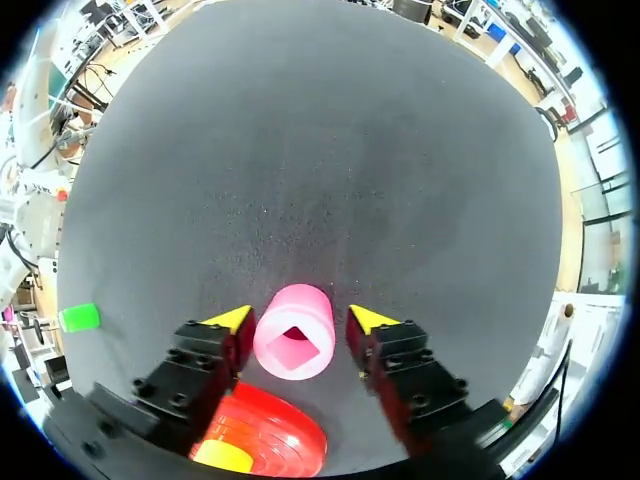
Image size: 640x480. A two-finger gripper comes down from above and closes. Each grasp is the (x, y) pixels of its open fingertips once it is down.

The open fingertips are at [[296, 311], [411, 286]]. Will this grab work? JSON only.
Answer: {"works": false, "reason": "finger_hits_object"}

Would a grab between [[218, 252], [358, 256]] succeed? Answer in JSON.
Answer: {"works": false, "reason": "misses"}

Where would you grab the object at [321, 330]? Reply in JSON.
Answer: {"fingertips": [[251, 307], [351, 332]]}

